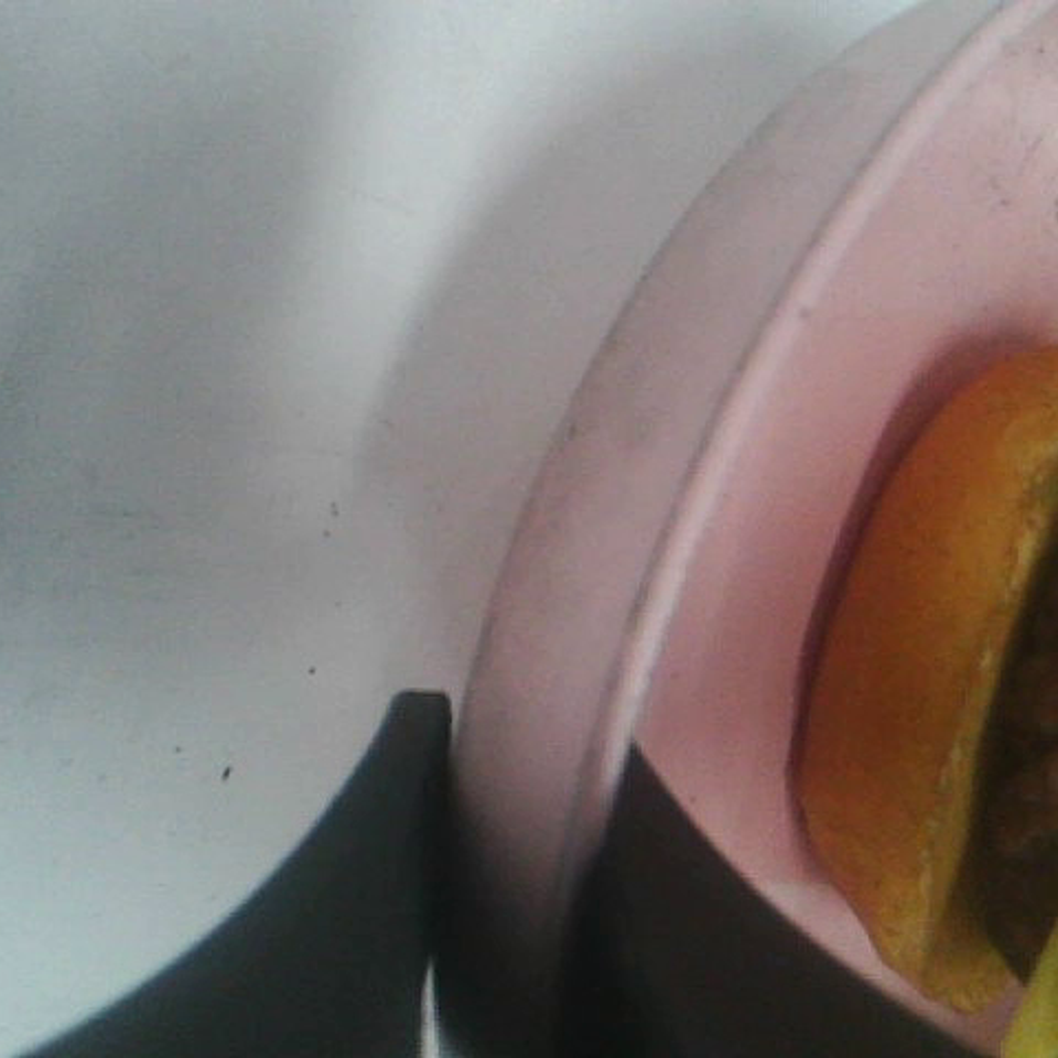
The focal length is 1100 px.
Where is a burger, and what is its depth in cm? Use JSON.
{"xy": [995, 781], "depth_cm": 14.1}
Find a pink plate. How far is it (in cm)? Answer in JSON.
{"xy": [975, 192], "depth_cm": 13.6}
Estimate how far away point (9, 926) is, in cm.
13.2
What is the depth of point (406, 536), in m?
0.15
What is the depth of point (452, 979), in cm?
9.0
